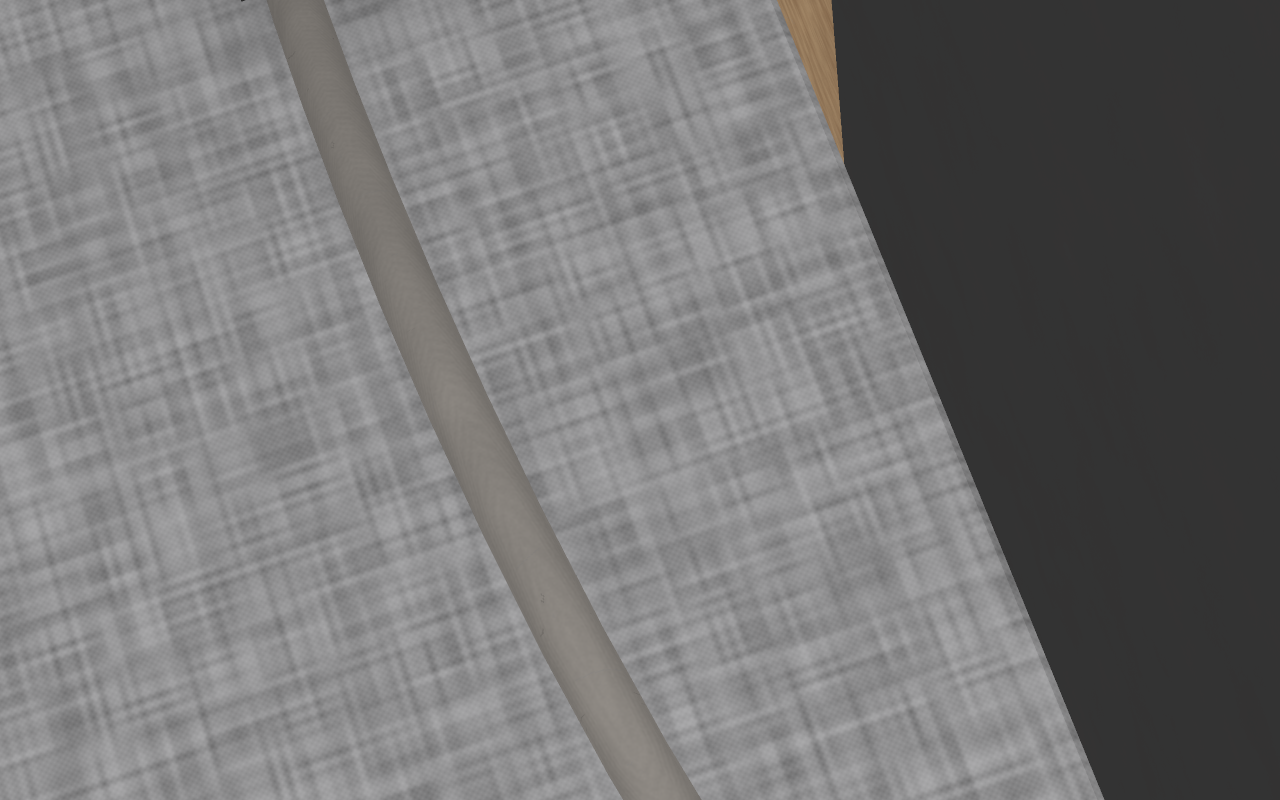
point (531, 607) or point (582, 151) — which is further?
point (582, 151)

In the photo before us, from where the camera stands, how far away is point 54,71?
94.6 centimetres

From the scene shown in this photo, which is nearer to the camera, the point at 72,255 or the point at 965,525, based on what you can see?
the point at 965,525

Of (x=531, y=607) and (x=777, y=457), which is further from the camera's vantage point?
(x=777, y=457)

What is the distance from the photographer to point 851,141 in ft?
4.915

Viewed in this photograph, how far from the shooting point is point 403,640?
865mm

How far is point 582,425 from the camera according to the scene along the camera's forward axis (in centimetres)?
88.6

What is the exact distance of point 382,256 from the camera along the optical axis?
64.5 cm

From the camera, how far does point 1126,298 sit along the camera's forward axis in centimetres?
100.3

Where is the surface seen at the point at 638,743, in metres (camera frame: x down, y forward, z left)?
(0.062, 0.583, 0.000)

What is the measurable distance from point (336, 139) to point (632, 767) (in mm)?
162

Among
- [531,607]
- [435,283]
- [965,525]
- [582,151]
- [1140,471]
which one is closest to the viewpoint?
[531,607]

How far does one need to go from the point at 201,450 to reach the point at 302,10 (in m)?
0.219

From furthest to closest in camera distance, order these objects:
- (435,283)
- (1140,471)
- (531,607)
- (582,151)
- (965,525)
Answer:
1. (1140,471)
2. (582,151)
3. (965,525)
4. (435,283)
5. (531,607)

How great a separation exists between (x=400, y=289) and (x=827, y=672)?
25.2 cm

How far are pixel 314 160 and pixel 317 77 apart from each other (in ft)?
0.796

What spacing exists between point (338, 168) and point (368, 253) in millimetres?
26

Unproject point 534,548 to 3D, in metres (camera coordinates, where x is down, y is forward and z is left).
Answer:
(0.028, 0.600, 0.020)

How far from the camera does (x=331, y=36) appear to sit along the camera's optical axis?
0.699m

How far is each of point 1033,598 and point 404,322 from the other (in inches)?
32.37

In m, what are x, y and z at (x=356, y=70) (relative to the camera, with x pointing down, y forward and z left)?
(-0.096, 0.937, 0.083)

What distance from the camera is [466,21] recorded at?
940mm

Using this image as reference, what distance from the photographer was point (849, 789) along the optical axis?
83.7 cm
